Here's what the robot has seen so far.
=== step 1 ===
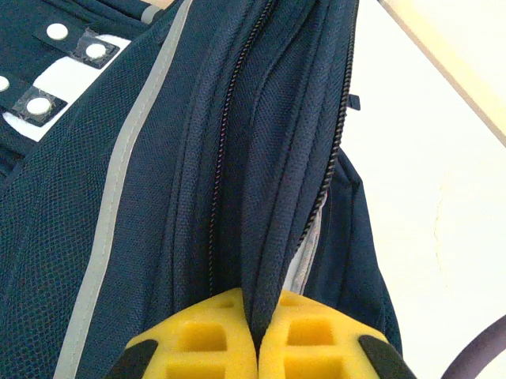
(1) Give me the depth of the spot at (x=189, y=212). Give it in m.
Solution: 0.095
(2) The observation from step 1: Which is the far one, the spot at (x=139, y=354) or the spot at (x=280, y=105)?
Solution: spot at (x=280, y=105)
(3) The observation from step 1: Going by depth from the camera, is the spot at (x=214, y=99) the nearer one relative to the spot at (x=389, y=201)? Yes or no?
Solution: yes
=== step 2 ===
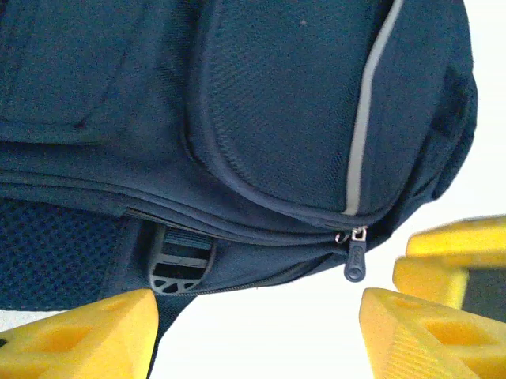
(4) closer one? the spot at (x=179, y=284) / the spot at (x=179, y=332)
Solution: spot at (x=179, y=284)
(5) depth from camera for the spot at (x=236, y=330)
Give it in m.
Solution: 0.222
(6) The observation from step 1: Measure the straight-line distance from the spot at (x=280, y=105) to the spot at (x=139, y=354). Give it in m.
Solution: 0.068
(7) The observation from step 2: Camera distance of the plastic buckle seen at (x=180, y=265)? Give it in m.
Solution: 0.144
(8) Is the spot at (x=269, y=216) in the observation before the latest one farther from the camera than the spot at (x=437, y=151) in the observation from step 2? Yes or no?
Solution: no
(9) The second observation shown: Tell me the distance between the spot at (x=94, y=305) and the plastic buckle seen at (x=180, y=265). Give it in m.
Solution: 0.065
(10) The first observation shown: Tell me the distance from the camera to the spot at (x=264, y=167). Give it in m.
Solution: 0.081
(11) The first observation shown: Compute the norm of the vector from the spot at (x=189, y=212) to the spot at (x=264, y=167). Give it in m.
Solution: 0.029
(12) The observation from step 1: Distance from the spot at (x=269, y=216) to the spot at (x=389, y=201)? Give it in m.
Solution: 0.343
